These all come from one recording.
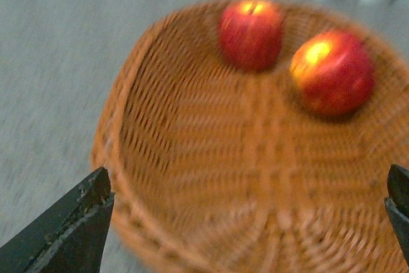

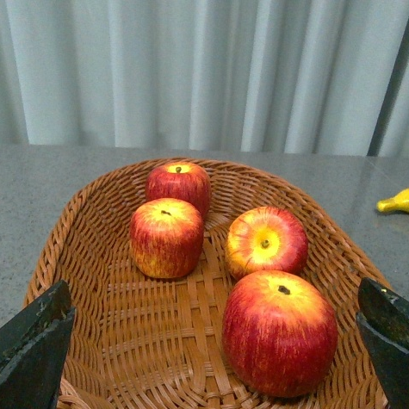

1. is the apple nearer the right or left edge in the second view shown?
right
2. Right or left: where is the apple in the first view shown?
right
